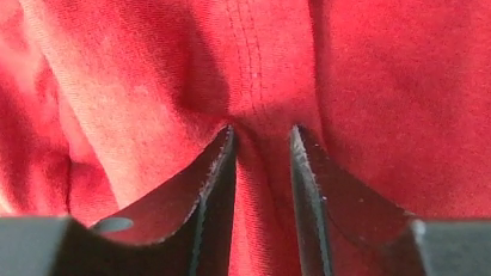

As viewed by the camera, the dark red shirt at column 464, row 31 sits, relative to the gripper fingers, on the right.
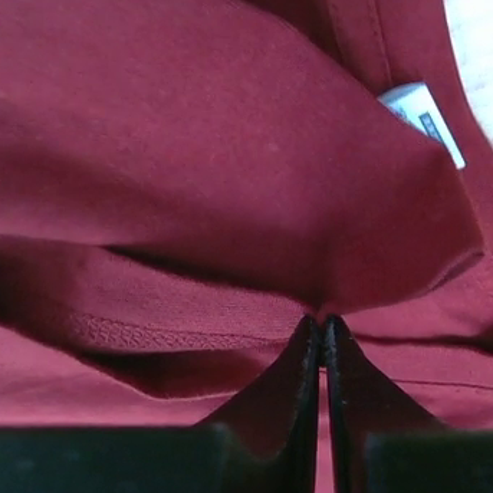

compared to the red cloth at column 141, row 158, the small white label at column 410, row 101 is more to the right in this shot.
